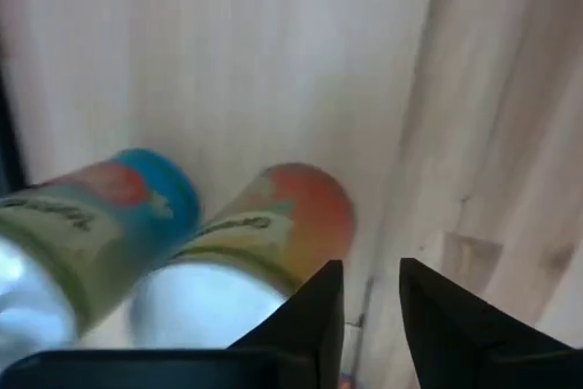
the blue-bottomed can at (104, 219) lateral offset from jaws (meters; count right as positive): -0.109
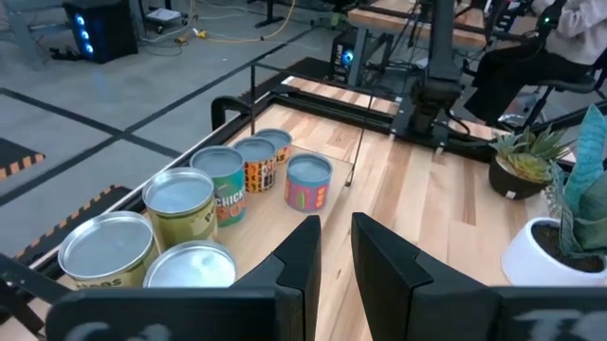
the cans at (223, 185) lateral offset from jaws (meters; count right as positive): -0.109
